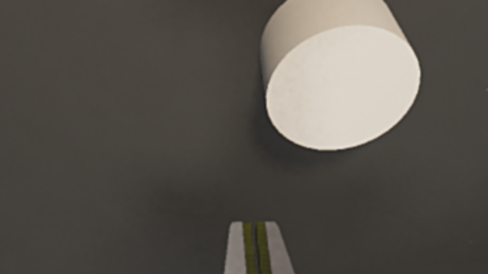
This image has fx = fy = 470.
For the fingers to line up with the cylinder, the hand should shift 3.5 cm right.
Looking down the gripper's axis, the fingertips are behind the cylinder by 7.5 cm.
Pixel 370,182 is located 16.5 cm from the end effector's fingertips.
